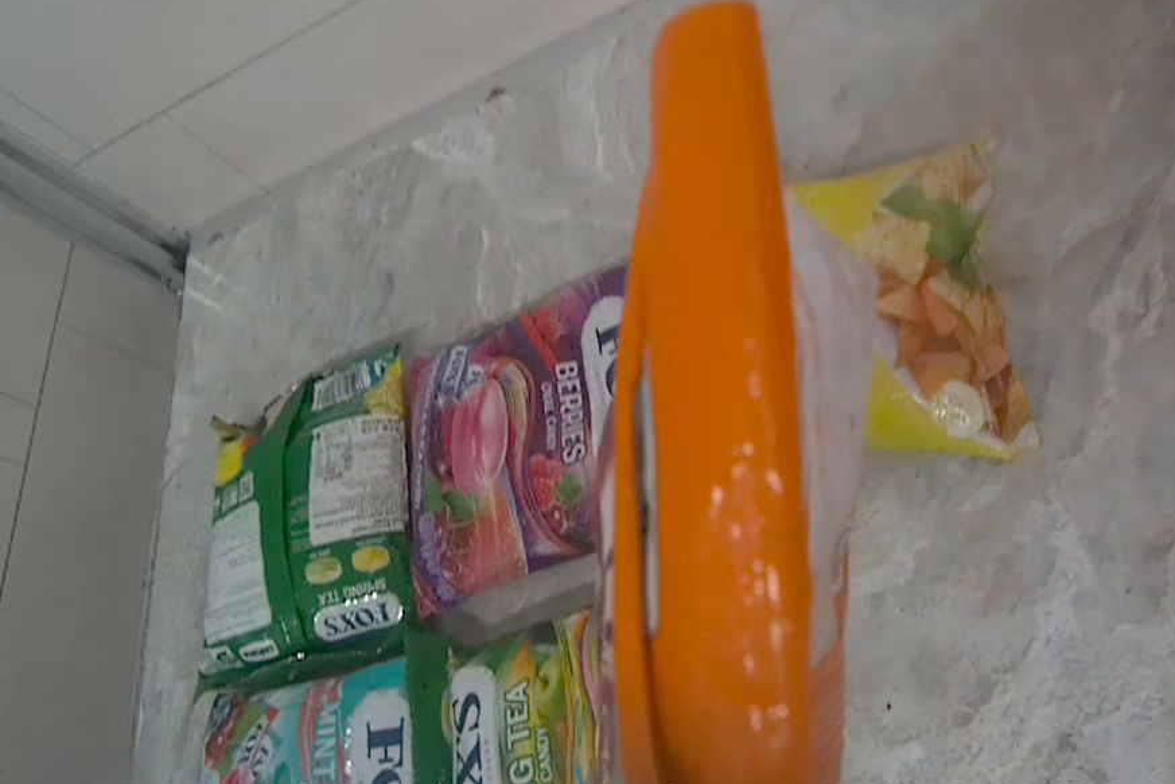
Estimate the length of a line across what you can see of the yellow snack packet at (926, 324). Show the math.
Actual size ≈ 11.7 cm
Edge pixels: (887, 166), (959, 453)
Size in pixels = √((959 − 887)² + (453 − 166)²) = 296 px
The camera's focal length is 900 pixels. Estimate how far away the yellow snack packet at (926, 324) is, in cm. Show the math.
Distance = focal length × actual size ÷ size in pixels = 900 × 11.7 ÷ 296 = 35.6 cm
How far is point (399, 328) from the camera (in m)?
0.534
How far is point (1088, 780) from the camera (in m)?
0.306
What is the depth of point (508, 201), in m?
0.534
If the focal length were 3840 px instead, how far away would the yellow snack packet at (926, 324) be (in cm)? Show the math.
Distance = focal length × actual size ÷ size in pixels = 3840 × 11.7 ÷ 296 = 151.8 cm
